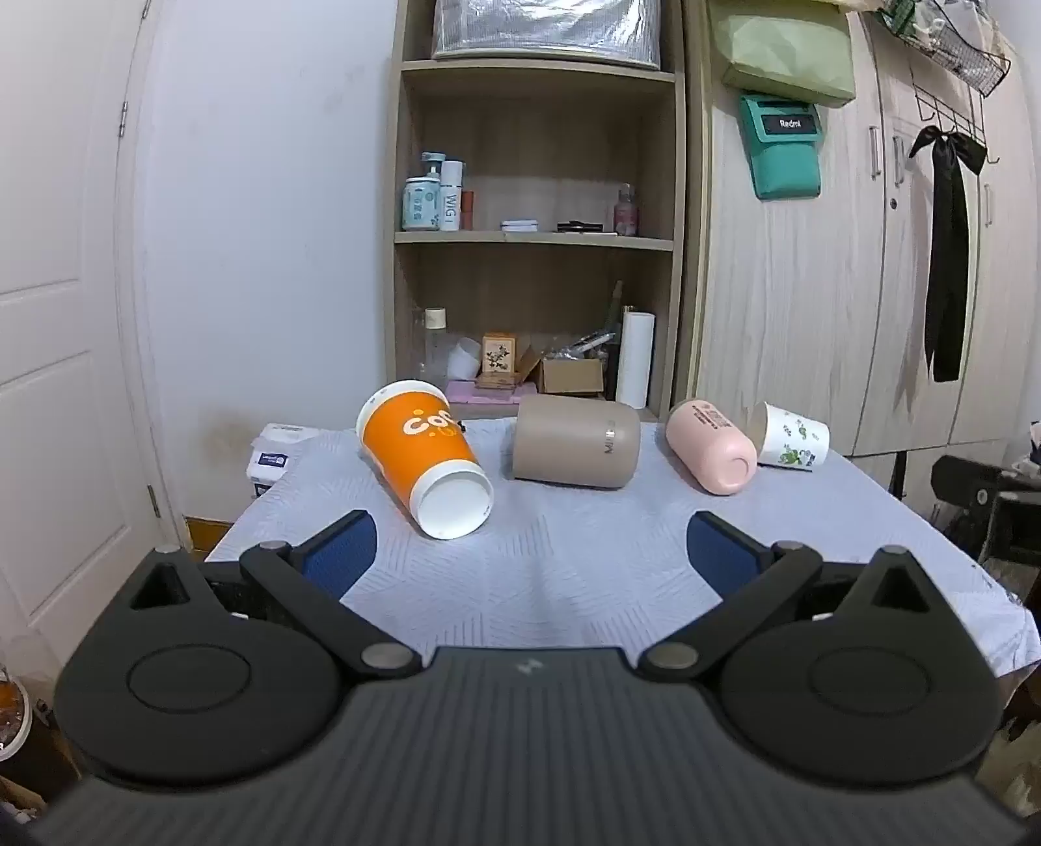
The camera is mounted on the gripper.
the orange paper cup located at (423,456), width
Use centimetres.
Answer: 7.3 centimetres
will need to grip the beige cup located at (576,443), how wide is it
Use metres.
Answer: 0.105 metres
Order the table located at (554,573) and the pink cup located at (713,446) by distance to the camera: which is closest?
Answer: the table
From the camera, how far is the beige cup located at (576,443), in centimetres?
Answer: 39.3 centimetres
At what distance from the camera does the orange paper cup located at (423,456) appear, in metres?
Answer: 0.338 metres
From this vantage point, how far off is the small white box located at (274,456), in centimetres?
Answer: 92.1 centimetres
